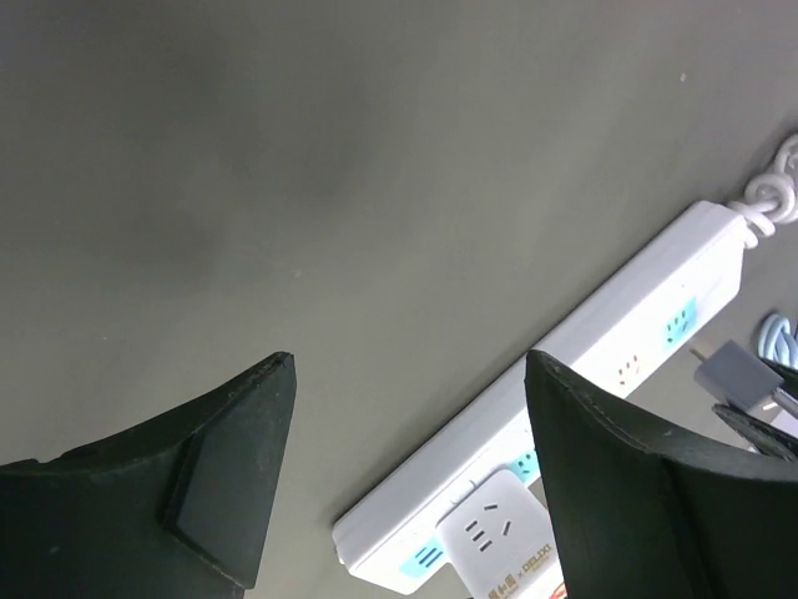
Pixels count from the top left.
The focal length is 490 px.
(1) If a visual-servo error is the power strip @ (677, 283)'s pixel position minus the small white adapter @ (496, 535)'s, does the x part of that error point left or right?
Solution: Right.
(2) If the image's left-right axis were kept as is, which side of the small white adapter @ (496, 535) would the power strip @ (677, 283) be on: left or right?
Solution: Right.
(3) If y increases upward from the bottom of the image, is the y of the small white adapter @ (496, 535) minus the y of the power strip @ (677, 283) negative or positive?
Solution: Negative.
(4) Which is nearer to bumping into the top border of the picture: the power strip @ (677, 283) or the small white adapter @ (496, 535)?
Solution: The power strip.
